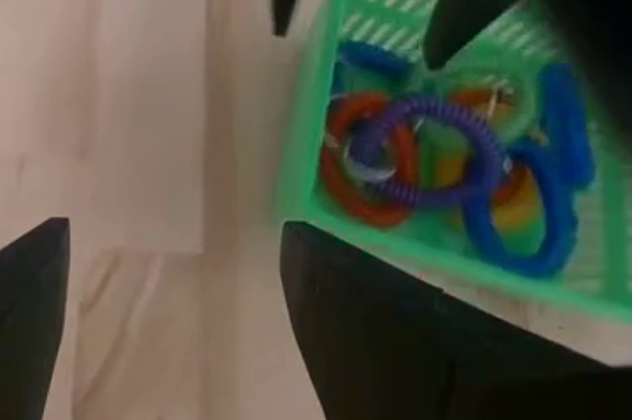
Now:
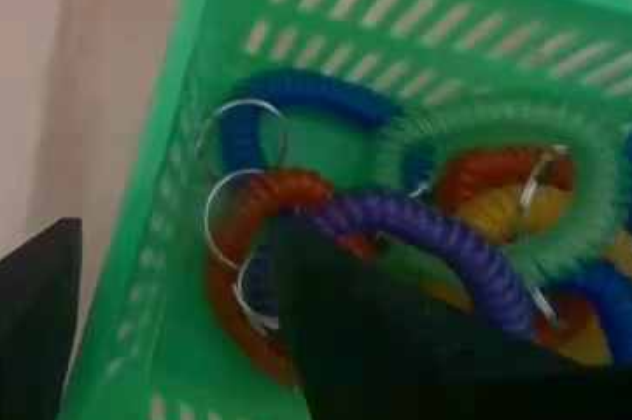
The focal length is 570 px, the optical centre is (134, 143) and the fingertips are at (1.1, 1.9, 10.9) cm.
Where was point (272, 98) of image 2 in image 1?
[352, 55]
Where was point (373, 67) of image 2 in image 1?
[400, 37]
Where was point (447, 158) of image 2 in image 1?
[443, 89]
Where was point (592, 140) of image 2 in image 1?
[522, 75]
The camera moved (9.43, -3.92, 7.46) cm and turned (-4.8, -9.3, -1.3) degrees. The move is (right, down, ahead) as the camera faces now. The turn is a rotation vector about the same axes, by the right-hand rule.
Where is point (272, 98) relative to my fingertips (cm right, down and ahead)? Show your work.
Match in image 1: (352, 55)
Lens distortion: small
Without the rotation = (352, 55) rotated by (4.8, 9.3, 1.3) degrees = (474, 2)
Shift in x = 474 - 272 = 202 px
Pixels from centre = 474 - 134 = 340 px
Depth = (focal length × move right - pixels from centre × move ahead) / shift = (570 × 9.43 - 340 × 7.46) / 202 = (5375.1 - 2536.4) / 202 = 2838.7 / 202 = 14.1 cm
Right of the camera = (x - centre x) × depth / focal length = (272 - 134) × 14.1 / 570 = 3.4 cm
Down from the camera = (y - centre y) × depth / focal length = (98 - 143) × 14.1 / 570 = -1.1 cm
Offset = (right, down, depth) - fingertips = (3.4, -1.1, 14.1) - (1.1, 1.9, 10.9) = (2.3, -3.0, 3.2) cm
Between the fingers? no
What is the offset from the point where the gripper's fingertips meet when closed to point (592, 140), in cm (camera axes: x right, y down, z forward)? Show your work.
Match in image 1: (522, 75)
Lens distortion: small
Without the rotation = (522, 75) rotated by (4.8, 9.3, 1.3) degrees = (685, 24)
Shift in y = 24 - 140 = -116 px
Pixels from centre = 24 - 143 = -119 px
Depth = (focal length × move down - pixels from centre × move ahead) / shift = (570 × (-3.92) - (-119) × 7.46) / (-116) = (-2234.4 - (-887.74)) / (-116) = -1346.66 / (-116) = 11.6 cm
Right of the camera ≈ 9.5 cm
Down from the camera ≈ -0.1 cm
Offset = (right, down, depth) - fingertips = (9.5, -0.1, 11.6) - (1.1, 1.9, 10.9) = (8.4, -2.0, 0.7) cm
Between the fingers? no
